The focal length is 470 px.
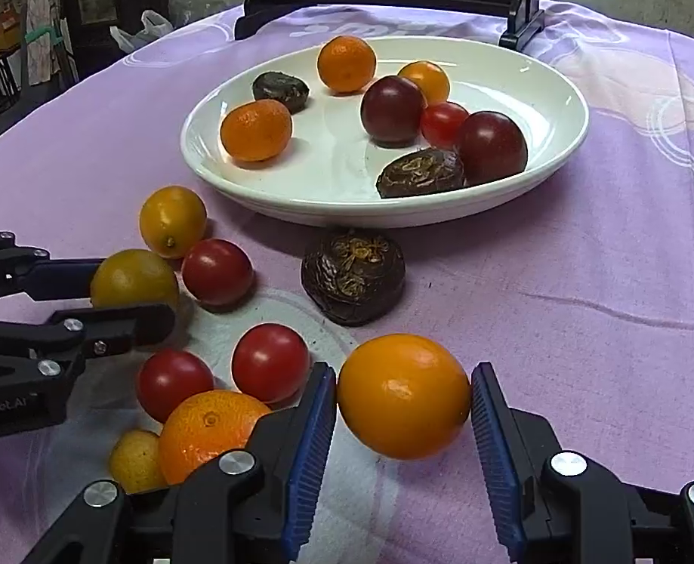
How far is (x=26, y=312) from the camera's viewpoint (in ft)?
0.73

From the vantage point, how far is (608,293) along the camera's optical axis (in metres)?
0.19

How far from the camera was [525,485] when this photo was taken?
0.07 metres

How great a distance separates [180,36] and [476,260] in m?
0.53

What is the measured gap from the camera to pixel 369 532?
135 millimetres

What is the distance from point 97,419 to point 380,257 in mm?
142

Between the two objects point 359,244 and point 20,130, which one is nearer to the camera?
point 359,244

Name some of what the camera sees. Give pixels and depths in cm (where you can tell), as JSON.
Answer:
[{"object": "orange fruit", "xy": [404, 396], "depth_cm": 11.0}, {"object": "plate", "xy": [561, 137]}]

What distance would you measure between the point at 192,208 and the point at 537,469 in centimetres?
20.3

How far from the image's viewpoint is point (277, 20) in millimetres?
557

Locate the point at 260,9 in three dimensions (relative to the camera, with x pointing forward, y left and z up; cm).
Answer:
(53.5, 12.4, 35.7)

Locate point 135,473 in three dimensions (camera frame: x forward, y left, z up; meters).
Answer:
(0.137, 0.073, -0.065)

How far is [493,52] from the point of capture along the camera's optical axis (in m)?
0.32

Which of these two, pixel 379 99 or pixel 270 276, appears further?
pixel 379 99

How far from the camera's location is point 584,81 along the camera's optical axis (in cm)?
33.1

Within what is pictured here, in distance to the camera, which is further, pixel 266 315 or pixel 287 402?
pixel 266 315

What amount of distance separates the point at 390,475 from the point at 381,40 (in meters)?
0.34

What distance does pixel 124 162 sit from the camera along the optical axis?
0.32 m
